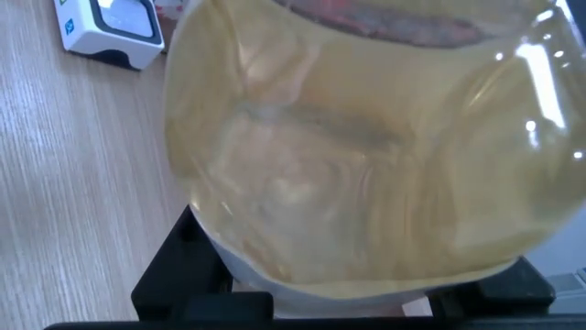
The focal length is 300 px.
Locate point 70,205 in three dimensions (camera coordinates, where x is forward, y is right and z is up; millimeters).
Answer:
(330, -249, -47)

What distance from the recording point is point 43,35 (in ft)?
1.227

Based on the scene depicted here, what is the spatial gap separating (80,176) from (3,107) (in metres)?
0.099

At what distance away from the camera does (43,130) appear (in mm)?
335

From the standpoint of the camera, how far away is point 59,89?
365 mm

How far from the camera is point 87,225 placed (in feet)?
1.106

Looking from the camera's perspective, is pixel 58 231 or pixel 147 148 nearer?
pixel 58 231

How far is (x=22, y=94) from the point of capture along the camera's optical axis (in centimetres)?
33.1

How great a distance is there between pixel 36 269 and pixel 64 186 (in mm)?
89

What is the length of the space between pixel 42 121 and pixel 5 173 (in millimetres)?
72

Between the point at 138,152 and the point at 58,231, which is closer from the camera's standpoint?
the point at 58,231

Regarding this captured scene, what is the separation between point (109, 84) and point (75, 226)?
208 millimetres

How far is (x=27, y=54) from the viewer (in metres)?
0.350

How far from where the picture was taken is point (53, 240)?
307 millimetres

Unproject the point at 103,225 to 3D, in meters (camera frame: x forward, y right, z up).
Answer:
(0.352, -0.225, -0.072)

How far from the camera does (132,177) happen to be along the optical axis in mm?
404

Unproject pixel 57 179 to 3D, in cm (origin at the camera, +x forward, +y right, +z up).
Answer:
(32.9, -26.3, -1.7)

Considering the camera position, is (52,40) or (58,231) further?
(52,40)

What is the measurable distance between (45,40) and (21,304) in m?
0.307

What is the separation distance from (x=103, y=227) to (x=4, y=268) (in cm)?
9.0

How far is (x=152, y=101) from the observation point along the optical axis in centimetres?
48.1
